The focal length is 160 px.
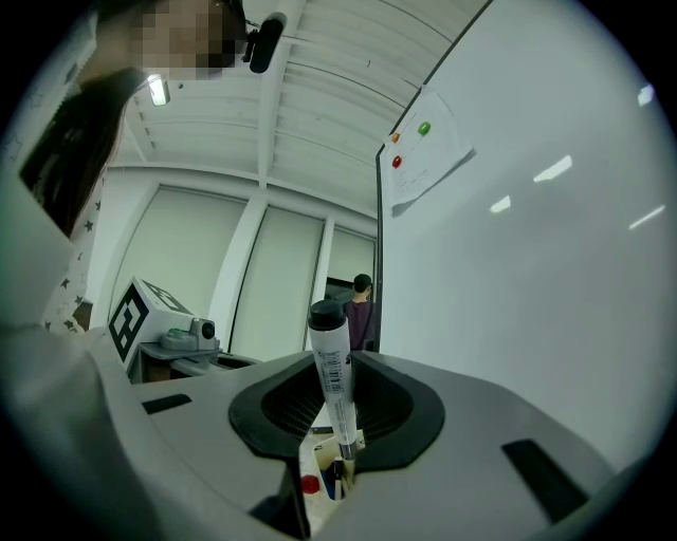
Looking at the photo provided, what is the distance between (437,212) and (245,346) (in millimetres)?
1773

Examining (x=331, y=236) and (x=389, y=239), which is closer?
(x=389, y=239)

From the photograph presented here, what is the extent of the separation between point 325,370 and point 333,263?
1781 mm

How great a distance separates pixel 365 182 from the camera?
1637 millimetres

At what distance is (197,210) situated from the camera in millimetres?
1404

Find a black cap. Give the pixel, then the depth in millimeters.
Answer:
(327, 314), 70 millimeters

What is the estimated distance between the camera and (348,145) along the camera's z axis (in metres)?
1.28

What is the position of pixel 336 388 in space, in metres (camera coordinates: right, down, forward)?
(-0.002, 0.069, 0.079)

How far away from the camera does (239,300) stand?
1420mm

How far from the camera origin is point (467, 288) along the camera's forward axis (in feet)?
0.45

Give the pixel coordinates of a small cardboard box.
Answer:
(327, 459)

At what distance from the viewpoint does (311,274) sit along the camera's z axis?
170.9cm

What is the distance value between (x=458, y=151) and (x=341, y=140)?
4.901 ft

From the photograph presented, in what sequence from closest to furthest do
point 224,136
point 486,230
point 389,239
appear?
point 486,230
point 389,239
point 224,136

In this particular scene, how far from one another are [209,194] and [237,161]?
51.9cm

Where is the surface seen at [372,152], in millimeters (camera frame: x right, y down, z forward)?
(319, -1115, 1320)

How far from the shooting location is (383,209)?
0.35 meters

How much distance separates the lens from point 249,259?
1521 millimetres

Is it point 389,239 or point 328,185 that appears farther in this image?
point 328,185
